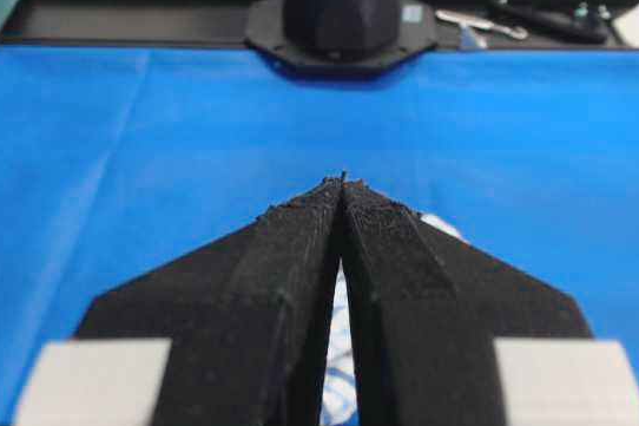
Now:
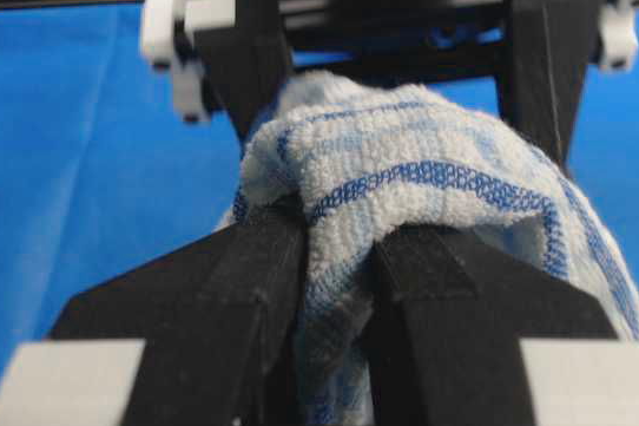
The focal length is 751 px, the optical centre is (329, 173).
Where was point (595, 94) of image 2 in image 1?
[542, 133]
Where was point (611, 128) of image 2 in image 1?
[553, 155]
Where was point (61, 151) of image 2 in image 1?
[96, 145]
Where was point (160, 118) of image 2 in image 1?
[181, 128]
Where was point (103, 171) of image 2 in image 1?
[130, 161]
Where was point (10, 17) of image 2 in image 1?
[56, 52]
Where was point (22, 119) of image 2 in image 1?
[63, 122]
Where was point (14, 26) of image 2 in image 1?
[60, 59]
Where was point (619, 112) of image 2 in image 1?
[561, 145]
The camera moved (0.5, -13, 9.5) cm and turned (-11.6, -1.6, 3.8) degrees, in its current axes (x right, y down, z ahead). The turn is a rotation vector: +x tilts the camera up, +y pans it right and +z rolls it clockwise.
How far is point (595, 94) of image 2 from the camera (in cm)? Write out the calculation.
Same point in image 1: (542, 133)
Lens distortion: small
Without the rotation = (542, 133) rotated by (11.6, 1.6, -3.8) degrees = (564, -40)
Disparity in y = -40 − 94 = -134 px
Pixels from centre = -40 − 173 = -213 px
Depth = (focal length × move down − pixels from centre × move ahead) ÷ disparity = (751 × (-13) − (-213) × 9.5) ÷ (-134) = (-9763 − (-2023.5)) ÷ (-134) = -7739.5 ÷ (-134) = 57.8 cm
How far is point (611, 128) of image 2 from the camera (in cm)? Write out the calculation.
Same point in image 1: (553, 155)
Lens distortion: small
Without the rotation = (553, 155) rotated by (11.6, 1.6, -3.8) degrees = (576, -17)
Disparity in y = -17 − 128 = -145 px
Pixels from centre = -17 − 173 = -190 px
Depth = (focal length × move down − pixels from centre × move ahead) ÷ disparity = (751 × (-13) − (-190) × 9.5) ÷ (-145) = (-9763 − (-1805)) ÷ (-145) = -7958 ÷ (-145) = 54.9 cm
